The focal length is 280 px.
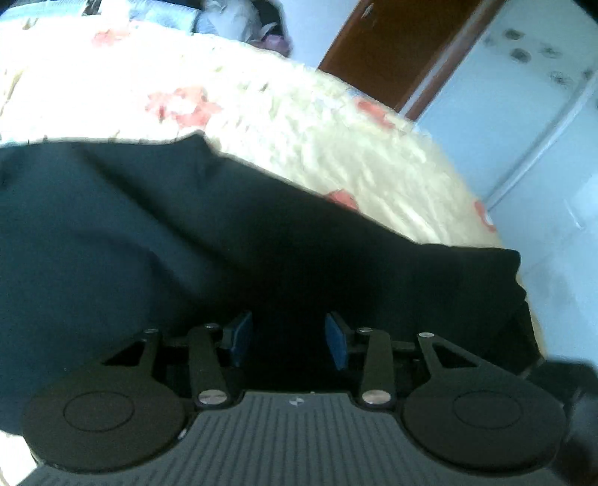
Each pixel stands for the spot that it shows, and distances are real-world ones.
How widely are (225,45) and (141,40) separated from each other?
183 millimetres

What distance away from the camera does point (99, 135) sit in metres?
0.19

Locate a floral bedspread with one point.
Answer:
(262, 112)

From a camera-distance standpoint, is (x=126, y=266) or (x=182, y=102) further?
(x=182, y=102)

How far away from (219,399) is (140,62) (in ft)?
1.43

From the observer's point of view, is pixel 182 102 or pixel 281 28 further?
pixel 281 28

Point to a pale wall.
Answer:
(523, 131)

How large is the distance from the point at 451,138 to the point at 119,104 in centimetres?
125.6

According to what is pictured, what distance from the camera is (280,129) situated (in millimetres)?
315

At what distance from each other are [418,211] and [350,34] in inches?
86.25

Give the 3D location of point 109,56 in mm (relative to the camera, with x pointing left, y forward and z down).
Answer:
(281, 267, -293)

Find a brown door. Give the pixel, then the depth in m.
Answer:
(392, 49), 1.778 m

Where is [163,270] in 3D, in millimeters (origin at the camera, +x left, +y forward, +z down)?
(75, 146, 11)

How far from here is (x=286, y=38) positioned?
165.5 centimetres

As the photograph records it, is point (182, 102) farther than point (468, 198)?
No

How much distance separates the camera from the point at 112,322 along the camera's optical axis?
118 millimetres

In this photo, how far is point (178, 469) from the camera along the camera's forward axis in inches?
1.43

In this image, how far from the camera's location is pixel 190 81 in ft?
0.99

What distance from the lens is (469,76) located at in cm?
93.8

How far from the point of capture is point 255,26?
140.6cm
